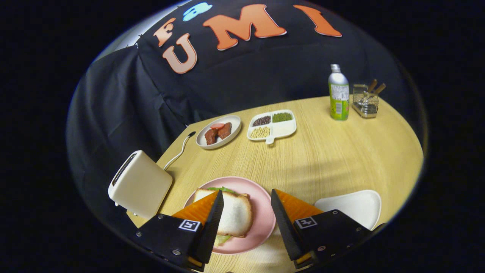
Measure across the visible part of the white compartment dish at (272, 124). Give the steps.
Physical span ≈ 16.5 cm
Opposite edges: (247, 132), (296, 123)
Span in pixels = sqrt((296 - 247)^2 + (132 - 123)^2) = 50 px
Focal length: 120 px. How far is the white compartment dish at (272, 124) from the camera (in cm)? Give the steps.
Distance from the camera = focal length * physical span / span in pixels = 120 * 16.5 / 50 = 39.6 cm
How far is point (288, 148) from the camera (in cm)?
30.5
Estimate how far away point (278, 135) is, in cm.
34.2
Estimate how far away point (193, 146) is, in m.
0.524
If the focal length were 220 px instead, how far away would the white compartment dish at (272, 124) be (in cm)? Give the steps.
Distance from the camera = focal length * physical span / span in pixels = 220 * 16.5 / 50 = 72.6 cm
